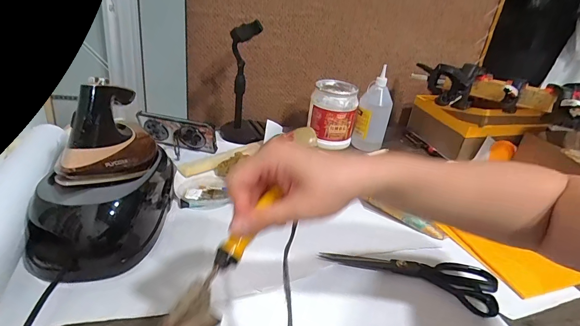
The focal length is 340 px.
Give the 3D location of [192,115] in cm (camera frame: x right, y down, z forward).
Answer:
(-25.3, -12.4, 88.7)

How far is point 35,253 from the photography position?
448 millimetres

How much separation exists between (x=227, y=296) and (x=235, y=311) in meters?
0.025

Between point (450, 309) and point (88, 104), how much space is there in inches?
20.72

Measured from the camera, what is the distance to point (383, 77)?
75.3cm

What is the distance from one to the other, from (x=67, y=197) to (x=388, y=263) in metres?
0.425

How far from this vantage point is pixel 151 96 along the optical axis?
0.786m

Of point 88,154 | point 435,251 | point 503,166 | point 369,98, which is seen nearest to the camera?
point 503,166

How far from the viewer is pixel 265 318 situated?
38.3cm

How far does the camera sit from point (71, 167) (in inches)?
15.65

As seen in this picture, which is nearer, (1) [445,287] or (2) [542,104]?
(1) [445,287]

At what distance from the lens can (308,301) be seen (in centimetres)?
41.9

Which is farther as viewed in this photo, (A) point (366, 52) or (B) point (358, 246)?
(A) point (366, 52)

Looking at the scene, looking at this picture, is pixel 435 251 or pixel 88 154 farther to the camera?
pixel 435 251

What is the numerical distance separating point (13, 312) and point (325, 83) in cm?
69.6

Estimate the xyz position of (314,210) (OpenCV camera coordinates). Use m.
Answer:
(0.019, 0.037, 0.266)

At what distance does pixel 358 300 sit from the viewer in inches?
16.92

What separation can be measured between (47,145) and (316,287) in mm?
480

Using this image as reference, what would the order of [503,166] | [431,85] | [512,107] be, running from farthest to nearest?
[431,85] → [512,107] → [503,166]

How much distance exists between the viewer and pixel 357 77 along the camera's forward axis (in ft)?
3.024

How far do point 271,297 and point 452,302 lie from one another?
9.28 inches

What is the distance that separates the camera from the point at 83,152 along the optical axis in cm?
41.4

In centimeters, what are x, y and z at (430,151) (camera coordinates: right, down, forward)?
(35.6, -2.8, 86.0)
